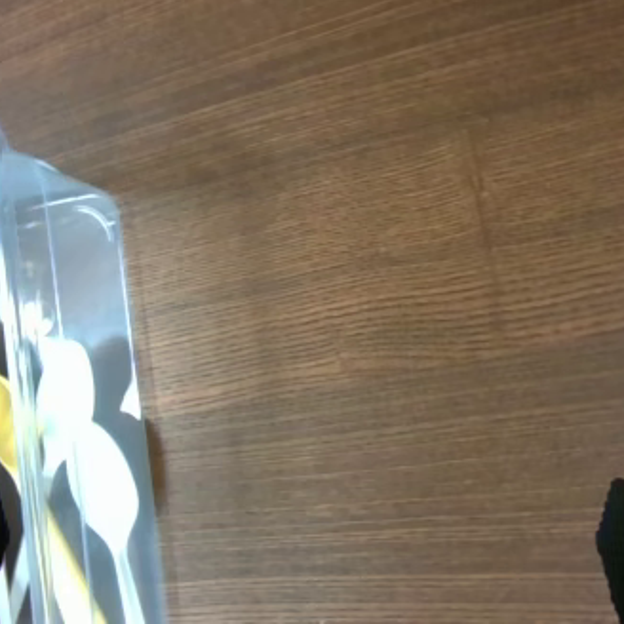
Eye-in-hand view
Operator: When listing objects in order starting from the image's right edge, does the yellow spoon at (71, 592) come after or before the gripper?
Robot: after
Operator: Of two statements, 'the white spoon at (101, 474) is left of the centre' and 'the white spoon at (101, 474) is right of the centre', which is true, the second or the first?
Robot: the first
